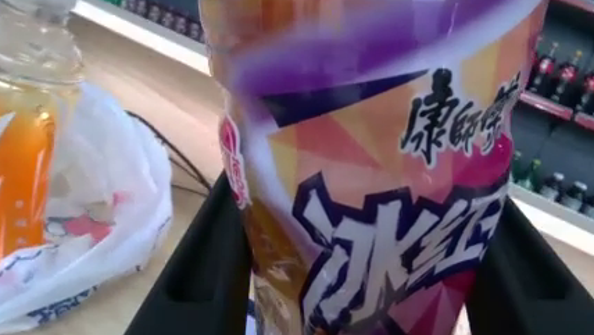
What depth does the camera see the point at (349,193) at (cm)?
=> 7.4 cm.
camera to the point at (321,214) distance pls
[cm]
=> 7.7 cm.
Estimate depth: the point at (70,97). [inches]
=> 11.9 in.
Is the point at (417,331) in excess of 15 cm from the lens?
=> Nope.
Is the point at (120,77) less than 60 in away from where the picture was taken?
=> Yep.
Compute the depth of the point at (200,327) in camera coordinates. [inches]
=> 3.0 in.
